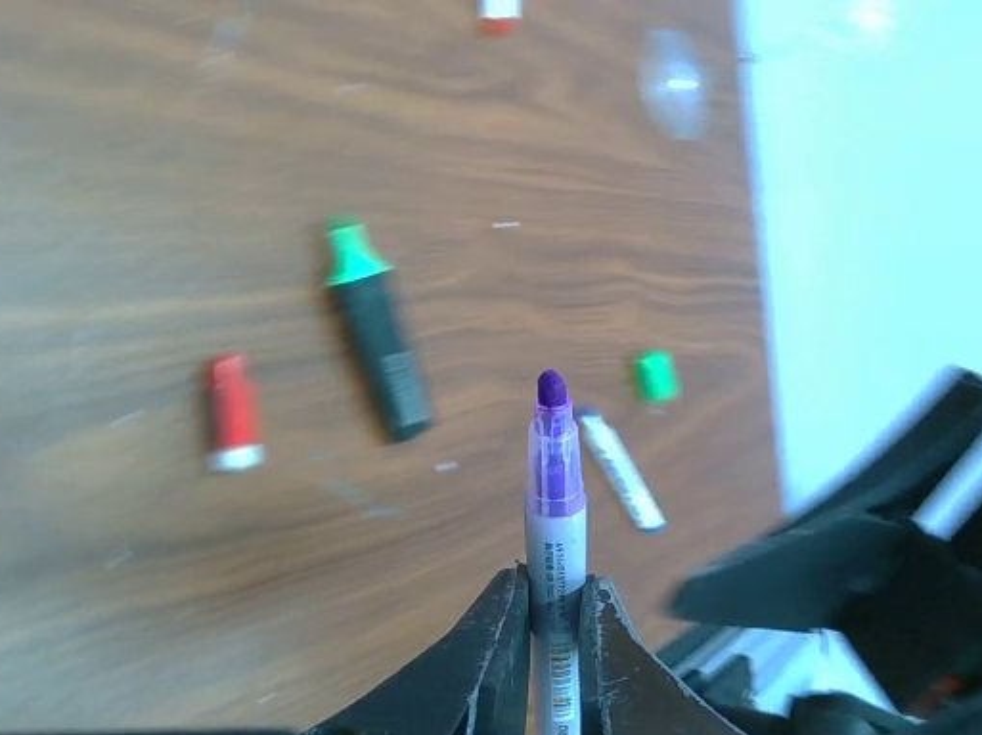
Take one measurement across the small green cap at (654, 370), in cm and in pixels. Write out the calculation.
Real size ≈ 3.3 cm
Edge pixels: (650, 353), (662, 400)
Apparent size = √((662 - 650)² + (400 - 353)²) = 49 px
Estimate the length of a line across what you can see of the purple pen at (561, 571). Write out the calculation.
Real size ≈ 1.0 cm
Edge pixels: (529, 571), (584, 571)
Apparent size = 584 - 529 = 55 px
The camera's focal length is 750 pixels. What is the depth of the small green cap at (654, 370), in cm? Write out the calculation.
Distance = focal length · real size / apparent size = 750 · 3.3 / 49 = 50.5 cm
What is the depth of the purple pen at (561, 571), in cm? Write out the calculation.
Distance = focal length · real size / apparent size = 750 · 1.0 / 55 = 13.6 cm
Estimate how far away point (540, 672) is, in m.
0.154
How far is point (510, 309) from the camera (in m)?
0.409
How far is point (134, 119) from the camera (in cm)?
25.3
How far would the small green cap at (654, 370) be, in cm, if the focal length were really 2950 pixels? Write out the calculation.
Distance = focal length · real size / apparent size = 2950 · 3.3 / 49 = 198.7 cm
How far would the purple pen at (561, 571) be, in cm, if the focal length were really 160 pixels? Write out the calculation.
Distance = focal length · real size / apparent size = 160 · 1.0 / 55 = 2.9 cm
